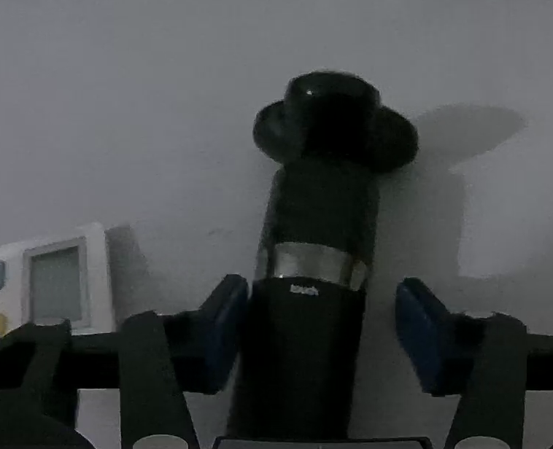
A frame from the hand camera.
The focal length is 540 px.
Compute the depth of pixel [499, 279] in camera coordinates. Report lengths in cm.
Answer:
15.8
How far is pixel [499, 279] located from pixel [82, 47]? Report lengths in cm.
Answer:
21.2
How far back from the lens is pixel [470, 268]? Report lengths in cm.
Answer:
16.1
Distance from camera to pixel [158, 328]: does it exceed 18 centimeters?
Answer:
No.
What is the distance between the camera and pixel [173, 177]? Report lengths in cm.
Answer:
19.8
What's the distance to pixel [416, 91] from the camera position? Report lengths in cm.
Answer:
19.9
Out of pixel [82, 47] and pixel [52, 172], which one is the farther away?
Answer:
pixel [82, 47]
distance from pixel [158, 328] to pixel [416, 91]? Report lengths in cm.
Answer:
14.6
